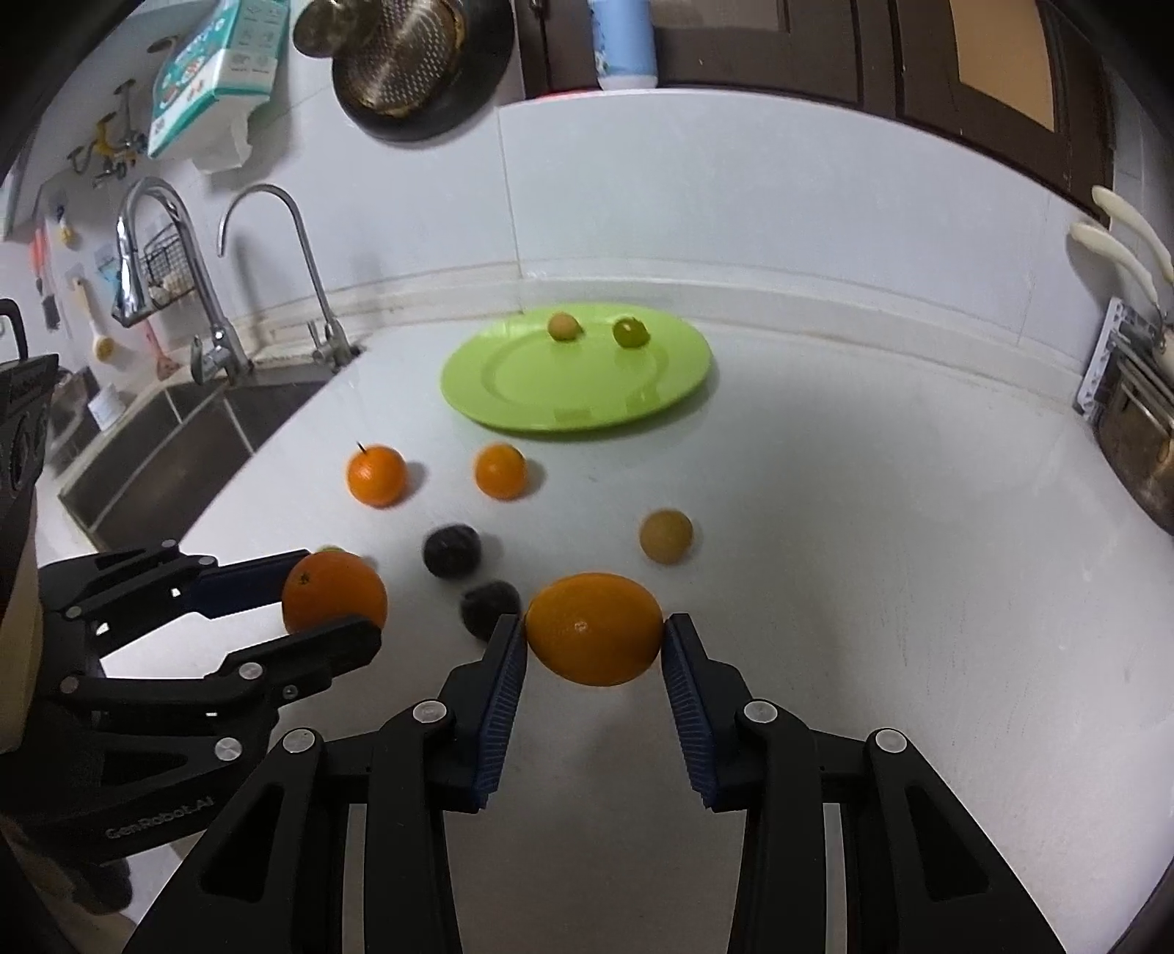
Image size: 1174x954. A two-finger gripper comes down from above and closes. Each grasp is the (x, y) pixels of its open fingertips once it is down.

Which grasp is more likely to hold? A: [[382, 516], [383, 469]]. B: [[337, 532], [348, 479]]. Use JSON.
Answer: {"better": "A", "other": "slips"}

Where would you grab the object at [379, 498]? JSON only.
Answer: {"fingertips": [[344, 518], [426, 463]]}

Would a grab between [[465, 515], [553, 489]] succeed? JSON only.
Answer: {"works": false, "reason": "slips"}

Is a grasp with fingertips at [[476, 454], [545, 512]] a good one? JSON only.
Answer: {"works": true}

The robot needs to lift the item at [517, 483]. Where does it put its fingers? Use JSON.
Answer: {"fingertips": [[462, 497], [546, 472]]}

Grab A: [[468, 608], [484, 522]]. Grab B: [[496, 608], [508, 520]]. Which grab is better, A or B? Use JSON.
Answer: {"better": "A", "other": "slips"}

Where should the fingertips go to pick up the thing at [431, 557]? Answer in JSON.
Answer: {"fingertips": [[411, 596], [507, 539]]}

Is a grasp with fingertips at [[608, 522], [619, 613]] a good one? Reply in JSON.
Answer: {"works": false, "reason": "misses"}

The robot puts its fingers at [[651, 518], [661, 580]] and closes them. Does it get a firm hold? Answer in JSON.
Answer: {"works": true}

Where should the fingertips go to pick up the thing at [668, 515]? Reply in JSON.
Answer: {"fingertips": [[611, 561], [718, 537]]}

